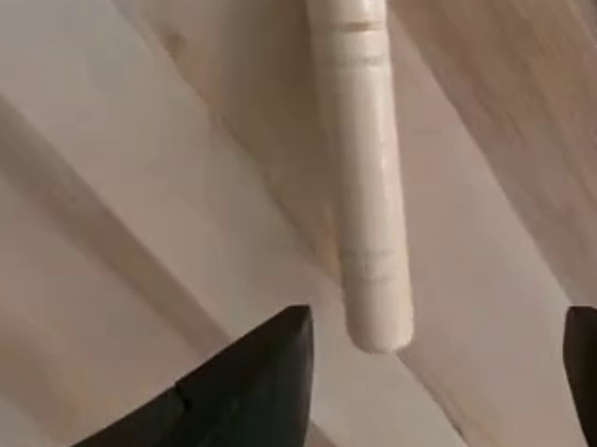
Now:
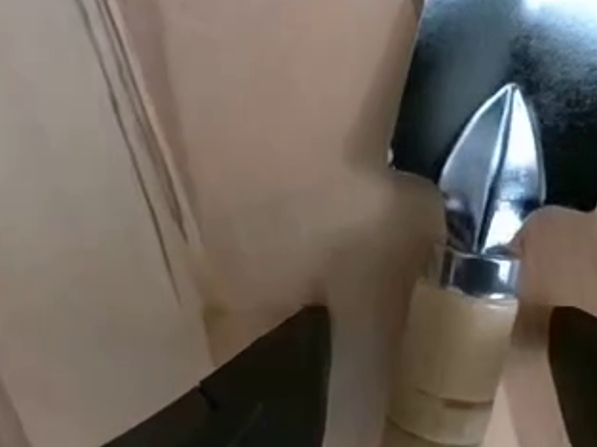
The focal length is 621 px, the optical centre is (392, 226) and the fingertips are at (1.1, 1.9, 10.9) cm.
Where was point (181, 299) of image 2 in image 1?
[145, 38]
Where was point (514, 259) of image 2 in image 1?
out of view
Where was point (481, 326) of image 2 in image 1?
out of view
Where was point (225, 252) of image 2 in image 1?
out of view
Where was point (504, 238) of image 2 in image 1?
out of view
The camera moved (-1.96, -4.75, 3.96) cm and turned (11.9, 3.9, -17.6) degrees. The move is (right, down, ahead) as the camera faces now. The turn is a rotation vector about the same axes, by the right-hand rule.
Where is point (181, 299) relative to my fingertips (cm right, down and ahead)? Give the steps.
Match in image 1: (145, 38)
Lens distortion: small
With the camera's turn undone = (145, 38) rotated by (-11.9, -3.9, 17.6) degrees = (158, 98)
Shift in y = 98 - 299 = -201 px
Pixels from centre = 98 - 226 = -128 px
Depth = (focal length * move down - pixels from centre * move ahead) / shift = (621 * (-4.75) - (-128) * 3.96) / (-201) = (-2949.75 - (-506.88)) / (-201) = -2442.87 / (-201) = 12.2 cm
Right of the camera = (x - centre x) * depth / focal length = (181 - 392) * 12.2 / 621 = -4.1 cm
Down from the camera = (y - centre y) * depth / focal length = (299 - 226) * 12.2 / 621 = 1.4 cm
Offset = (right, down, depth) - fingertips = (-4.1, 1.4, 12.2) - (1.1, 1.9, 10.9) = (-5.2, -0.5, 1.3) cm
Between the fingers? no
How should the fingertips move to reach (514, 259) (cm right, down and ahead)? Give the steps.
Match in image 1: out of view, so can't triangulate
Estimated depth ≈ 10.0 cm
Right of the camera = (x - centre x) * depth / focal length = (514 - 392) * 10.0 / 621 = 2.0 cm
Down from the camera = (y - centre y) * depth / focal length = (259 - 226) * 10.0 / 621 = 0.5 cm
Offset = (right, down, depth) - fingertips = (2.0, 0.5, 10.0) - (1.1, 1.9, 10.9) = (0.9, -1.4, -0.9) cm
Between the fingers? maybe
